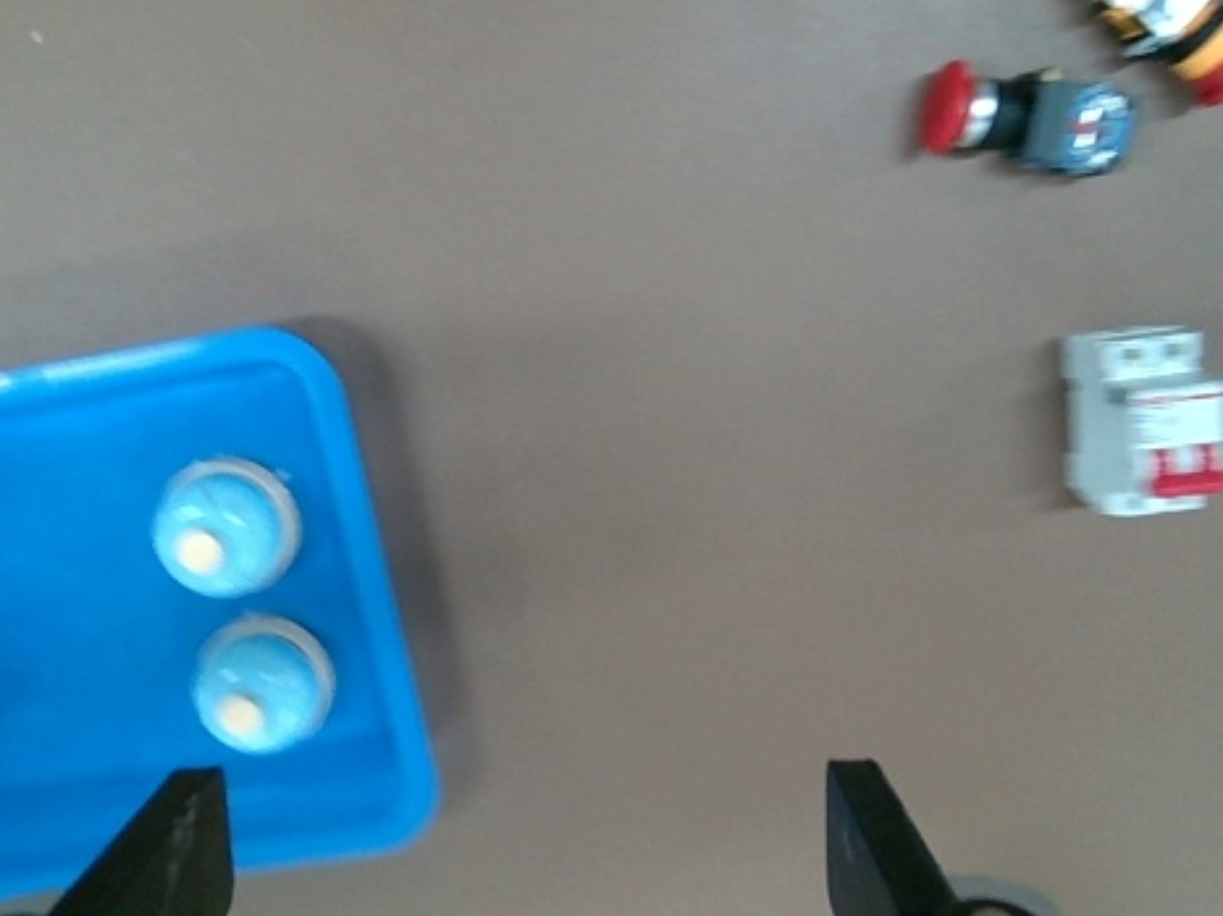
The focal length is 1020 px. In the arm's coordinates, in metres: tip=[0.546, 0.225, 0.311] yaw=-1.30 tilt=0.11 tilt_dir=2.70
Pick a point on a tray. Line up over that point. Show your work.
Tray: pixel (38, 646)
Spot straight below the gripper: (615, 404)
Gap right in the picture ≈ -0.293 m
Gap up in the picture ≈ -0.126 m
Picture right, in the arm's axes = (cos(yaw), sin(yaw)) = (cos(-1.30), sin(-1.30)) = (0.267, -0.964)
Picture up, in the arm's axes = (-sin(yaw), cos(yaw)) = (0.964, 0.267)
Move = gap right × picture right + gap up × picture up = -0.293 × (0.267, -0.964) + (-0.126) × (0.964, 0.267) = (-0.200, 0.249) m
New position = tip + move = (0.546, 0.225) + (-0.200, 0.249) = (0.346, 0.474) m
Length of the move = √((-0.200)² + 0.249²) = 0.319 m
Lined up before the move (within 0.02 m)? 0.319 ≥ 0.02, so no
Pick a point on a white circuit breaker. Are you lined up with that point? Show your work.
White circuit breaker: pixel (1150, 421)
Spot straight below the gripper: (615, 404)
Gap right in the picture ≈ 0.216 m
Gap up in the picture ≈ 0.005 m
Picture right, in the arm's axes = (cos(yaw), sin(yaw)) = (cos(-1.30), sin(-1.30)) = (0.267, -0.964)
Picture up, in the arm's axes = (-sin(yaw), cos(yaw)) = (0.964, 0.267)
Move = gap right × picture right + gap up × picture up = 0.216 × (0.267, -0.964) + 0.005 × (0.964, 0.267) = (0.062, -0.207) m
New position = tip + move = (0.546, 0.225) + (0.062, -0.207) = (0.608, 0.018) m
Length of the move = √(0.062² + (-0.207)²) = 0.216 m
Lined up (within 0.02 m)? 0.216 ≥ 0.02, so no
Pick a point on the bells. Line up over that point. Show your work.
Bells: pixel (224, 526)
Spot straight below the gripper: (615, 404)
Gap right in the picture ≈ -0.174 m
Gap up in the picture ≈ -0.049 m
Picture right, in the arm's axes = (cos(yaw), sin(yaw)) = (cos(-1.30), sin(-1.30)) = (0.267, -0.964)
Picture up, in the arm's axes = (-sin(yaw), cos(yaw)) = (0.964, 0.267)
Move = gap right × picture right + gap up × picture up = -0.174 × (0.267, -0.964) + (-0.049) × (0.964, 0.267) = (-0.094, 0.155) m
New position = tip + move = (0.546, 0.225) + (-0.094, 0.155) = (0.452, 0.380) m
Length of the move = √((-0.094)² + 0.155²) = 0.181 m
Lined up before the move (within 0.02 m)? 0.181 ≥ 0.02, so no
